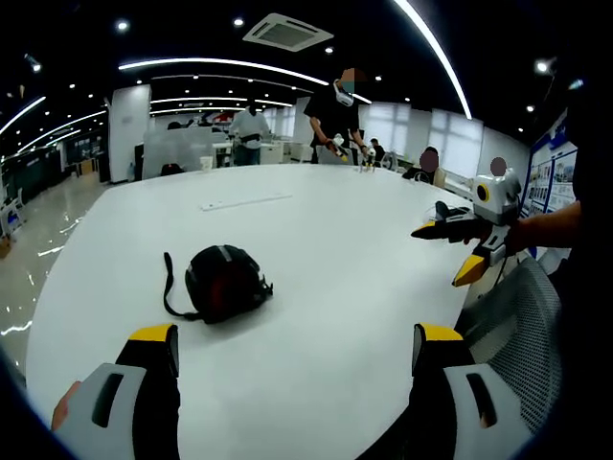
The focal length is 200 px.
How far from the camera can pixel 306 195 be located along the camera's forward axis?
0.716 metres

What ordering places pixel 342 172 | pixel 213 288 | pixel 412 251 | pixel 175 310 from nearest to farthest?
pixel 213 288, pixel 175 310, pixel 412 251, pixel 342 172

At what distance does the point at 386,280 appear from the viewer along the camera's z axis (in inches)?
12.82

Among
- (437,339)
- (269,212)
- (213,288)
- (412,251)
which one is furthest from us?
(269,212)

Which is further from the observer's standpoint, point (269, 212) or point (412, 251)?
point (269, 212)

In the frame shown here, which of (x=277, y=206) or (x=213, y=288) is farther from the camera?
(x=277, y=206)

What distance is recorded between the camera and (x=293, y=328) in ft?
0.751

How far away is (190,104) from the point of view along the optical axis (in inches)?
197.13

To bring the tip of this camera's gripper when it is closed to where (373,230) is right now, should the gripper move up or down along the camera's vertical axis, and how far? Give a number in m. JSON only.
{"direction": "up", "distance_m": 0.067}

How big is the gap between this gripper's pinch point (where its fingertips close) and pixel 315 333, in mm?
125

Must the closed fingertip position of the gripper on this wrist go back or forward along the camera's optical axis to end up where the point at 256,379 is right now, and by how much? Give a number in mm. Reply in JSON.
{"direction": "forward", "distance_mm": 47}

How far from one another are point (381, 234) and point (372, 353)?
0.349m

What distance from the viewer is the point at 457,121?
3503mm

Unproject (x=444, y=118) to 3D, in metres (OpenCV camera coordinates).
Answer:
(3.864, -3.114, 3.766)

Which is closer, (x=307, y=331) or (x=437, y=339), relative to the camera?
(x=437, y=339)

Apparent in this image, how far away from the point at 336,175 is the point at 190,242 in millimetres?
960

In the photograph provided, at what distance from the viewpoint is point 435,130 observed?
412.9 cm

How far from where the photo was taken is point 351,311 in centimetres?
25.9

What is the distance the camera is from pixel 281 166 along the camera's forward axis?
1.246 metres

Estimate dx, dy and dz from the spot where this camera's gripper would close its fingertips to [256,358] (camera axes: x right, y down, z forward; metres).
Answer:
(-0.053, 0.077, 0.069)

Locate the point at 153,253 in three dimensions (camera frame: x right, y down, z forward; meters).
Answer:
(-0.288, 0.038, 0.316)

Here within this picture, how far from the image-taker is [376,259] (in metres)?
0.383

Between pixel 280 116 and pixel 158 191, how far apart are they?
618.7 cm

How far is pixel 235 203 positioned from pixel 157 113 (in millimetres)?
7197

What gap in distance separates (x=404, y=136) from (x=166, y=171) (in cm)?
604.1

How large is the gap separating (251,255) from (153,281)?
18.2 cm

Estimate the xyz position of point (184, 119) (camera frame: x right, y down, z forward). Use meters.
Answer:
(-3.939, -3.840, 5.156)
